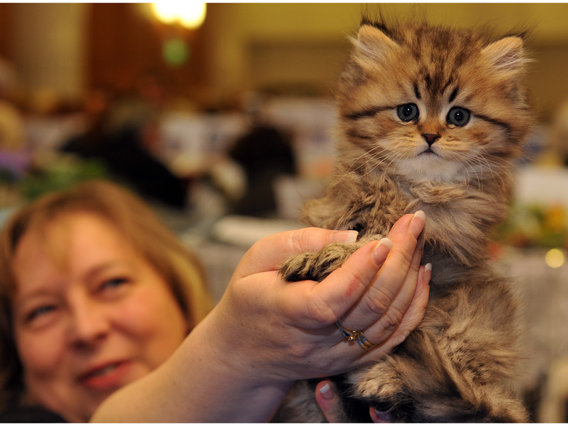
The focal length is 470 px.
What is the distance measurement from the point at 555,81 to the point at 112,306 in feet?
30.6

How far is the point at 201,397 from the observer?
3.30 ft

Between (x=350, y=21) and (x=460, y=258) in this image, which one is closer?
(x=460, y=258)

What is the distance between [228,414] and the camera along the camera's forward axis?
40.2 inches

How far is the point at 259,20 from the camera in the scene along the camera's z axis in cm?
930

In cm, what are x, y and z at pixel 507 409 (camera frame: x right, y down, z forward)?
(38, 33, 80)

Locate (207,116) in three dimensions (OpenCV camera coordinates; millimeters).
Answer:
(-959, -1209, 5866)

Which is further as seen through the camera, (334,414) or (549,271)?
(549,271)

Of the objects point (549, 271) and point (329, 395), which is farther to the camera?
point (549, 271)

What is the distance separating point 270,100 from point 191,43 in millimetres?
4134

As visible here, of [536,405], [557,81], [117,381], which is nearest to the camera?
[117,381]

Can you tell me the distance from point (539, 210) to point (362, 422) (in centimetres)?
238

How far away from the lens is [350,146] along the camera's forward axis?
37.3 inches

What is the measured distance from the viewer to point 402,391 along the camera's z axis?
2.54 ft

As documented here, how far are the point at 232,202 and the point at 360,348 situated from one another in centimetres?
274

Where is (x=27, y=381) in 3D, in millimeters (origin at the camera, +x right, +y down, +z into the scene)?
(-818, 537, 1477)

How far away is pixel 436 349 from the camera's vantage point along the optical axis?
0.79 m

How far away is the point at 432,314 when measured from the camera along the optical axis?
0.84 m

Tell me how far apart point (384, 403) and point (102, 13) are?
29.1 ft

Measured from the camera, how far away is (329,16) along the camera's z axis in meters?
8.77

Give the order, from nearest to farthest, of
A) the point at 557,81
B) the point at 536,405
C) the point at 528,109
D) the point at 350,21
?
the point at 528,109, the point at 350,21, the point at 536,405, the point at 557,81

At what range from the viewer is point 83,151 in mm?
4116

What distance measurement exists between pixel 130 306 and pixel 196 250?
1.10 m
